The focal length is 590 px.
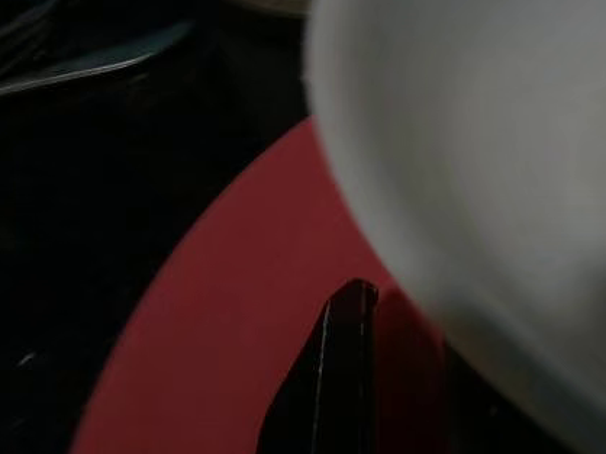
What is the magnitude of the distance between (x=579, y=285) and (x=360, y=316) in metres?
0.036

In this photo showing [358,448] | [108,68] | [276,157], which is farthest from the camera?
[108,68]

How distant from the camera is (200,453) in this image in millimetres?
99

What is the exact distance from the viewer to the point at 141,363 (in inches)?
4.43

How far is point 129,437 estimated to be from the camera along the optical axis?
104 mm

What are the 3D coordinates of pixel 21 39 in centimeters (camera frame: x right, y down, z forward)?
(-12.1, -8.1, 26.6)

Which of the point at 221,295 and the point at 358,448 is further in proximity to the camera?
the point at 221,295

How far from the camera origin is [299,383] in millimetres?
76

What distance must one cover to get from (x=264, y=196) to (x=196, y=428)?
47 millimetres

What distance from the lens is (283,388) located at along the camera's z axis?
3.02 inches

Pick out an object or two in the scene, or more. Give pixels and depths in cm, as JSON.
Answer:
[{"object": "red plate", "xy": [184, 434], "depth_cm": 10.2}]

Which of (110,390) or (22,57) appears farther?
(22,57)

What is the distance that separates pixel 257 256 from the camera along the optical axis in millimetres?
118

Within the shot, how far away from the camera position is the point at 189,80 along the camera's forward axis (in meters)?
0.221

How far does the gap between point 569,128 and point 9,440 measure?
140 millimetres

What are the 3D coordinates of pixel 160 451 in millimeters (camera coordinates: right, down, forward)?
(-24, 38, 102)

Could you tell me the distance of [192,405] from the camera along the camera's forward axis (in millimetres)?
105
